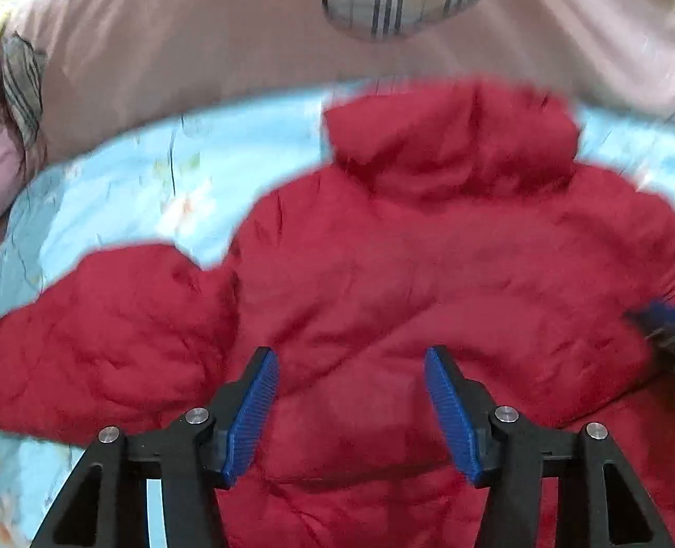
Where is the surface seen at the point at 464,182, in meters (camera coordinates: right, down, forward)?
(0.098, -0.070, 0.230)

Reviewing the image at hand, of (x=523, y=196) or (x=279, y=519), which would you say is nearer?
(x=279, y=519)

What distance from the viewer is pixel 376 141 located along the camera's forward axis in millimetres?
242

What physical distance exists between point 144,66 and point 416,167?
330mm

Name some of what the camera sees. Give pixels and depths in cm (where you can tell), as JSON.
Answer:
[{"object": "light blue flowered sheet", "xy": [136, 183], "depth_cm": 33.7}, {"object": "red quilted jacket", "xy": [451, 277]}]

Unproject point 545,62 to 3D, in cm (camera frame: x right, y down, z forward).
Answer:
(27.6, -28.0, 29.3)

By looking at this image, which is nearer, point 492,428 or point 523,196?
point 492,428

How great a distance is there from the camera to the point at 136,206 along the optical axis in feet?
1.06

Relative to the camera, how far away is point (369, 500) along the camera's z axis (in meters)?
0.14

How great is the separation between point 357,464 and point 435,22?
0.42 m

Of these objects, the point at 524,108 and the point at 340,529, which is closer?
the point at 340,529

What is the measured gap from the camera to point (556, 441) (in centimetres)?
6.3

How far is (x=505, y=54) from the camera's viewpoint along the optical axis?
0.29 metres

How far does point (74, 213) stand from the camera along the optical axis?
12.67 inches

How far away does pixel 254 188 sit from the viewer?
1.049 feet

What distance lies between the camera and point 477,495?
0.425 feet

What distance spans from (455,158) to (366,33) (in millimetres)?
191

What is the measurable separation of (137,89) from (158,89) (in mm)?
31
